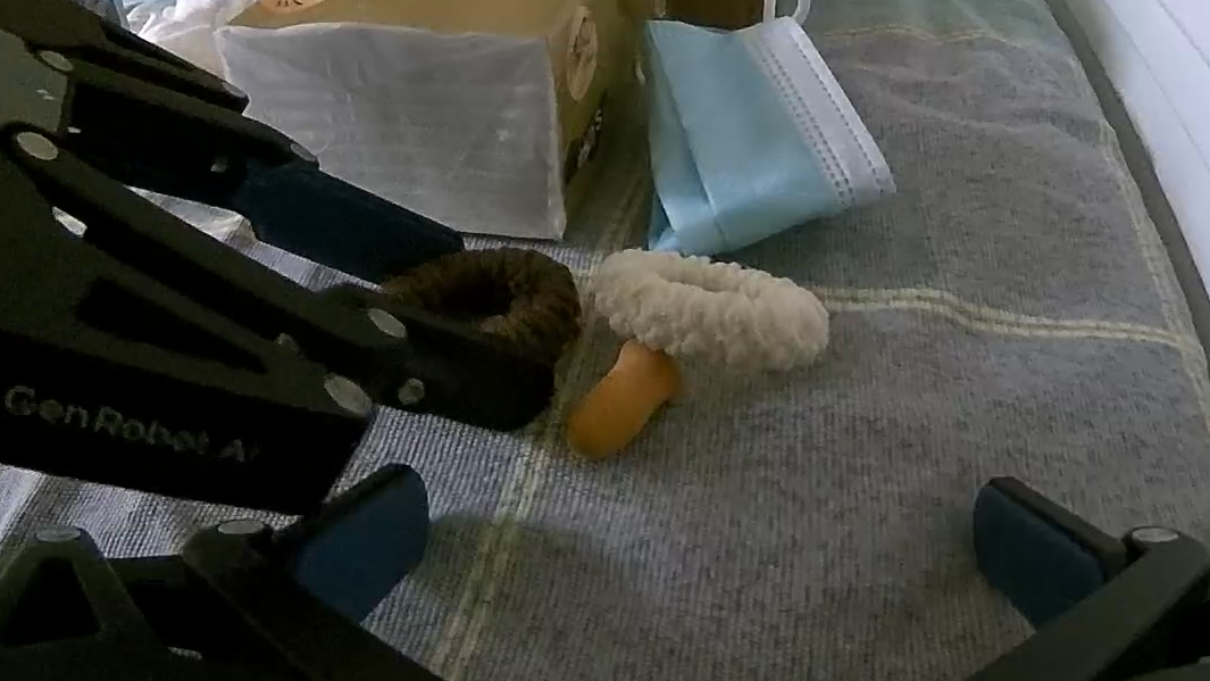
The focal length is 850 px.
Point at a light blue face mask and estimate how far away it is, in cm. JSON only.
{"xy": [761, 143], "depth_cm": 19.8}
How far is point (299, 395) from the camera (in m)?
0.095
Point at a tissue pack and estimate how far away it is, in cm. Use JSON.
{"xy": [451, 57], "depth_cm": 18.2}
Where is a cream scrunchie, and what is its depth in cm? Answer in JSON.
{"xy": [678, 302], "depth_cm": 15.9}
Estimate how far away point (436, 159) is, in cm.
20.0
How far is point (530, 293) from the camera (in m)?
0.177
